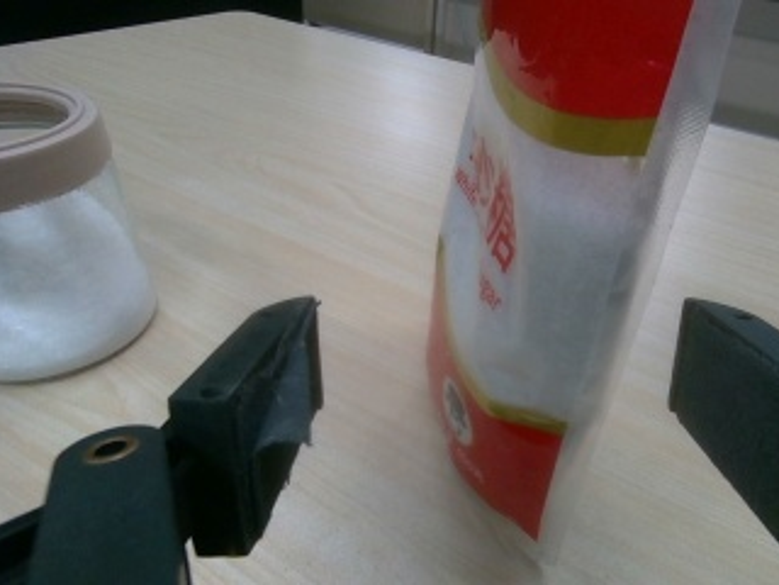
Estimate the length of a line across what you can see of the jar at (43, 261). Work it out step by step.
Actual size ≈ 11.3 cm
Endpoints: (43, 88), (43, 379)
Size in pixels = 379 - 88 = 291 px
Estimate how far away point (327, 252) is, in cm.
29.7
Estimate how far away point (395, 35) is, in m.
1.90
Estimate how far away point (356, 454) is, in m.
0.20
